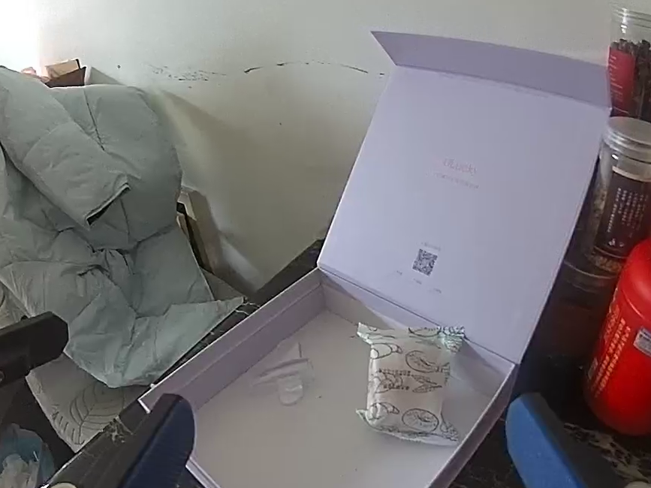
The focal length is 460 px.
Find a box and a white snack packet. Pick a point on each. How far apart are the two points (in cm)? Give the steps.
Box: at (476, 158), depth ~ 38.6 cm
White snack packet: at (410, 361), depth ~ 36.4 cm
Gap across the image ~ 18.3 cm
Depth gap = 38.6 - 36.4 = 2.2 cm
Total distance = sqrt(gap across the image**2 + depth gap**2) = sqrt(18.3**2 + 2.2**2) = 18.4 cm
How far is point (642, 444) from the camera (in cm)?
33.0
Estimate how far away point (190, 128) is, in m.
0.854
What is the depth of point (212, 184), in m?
0.911
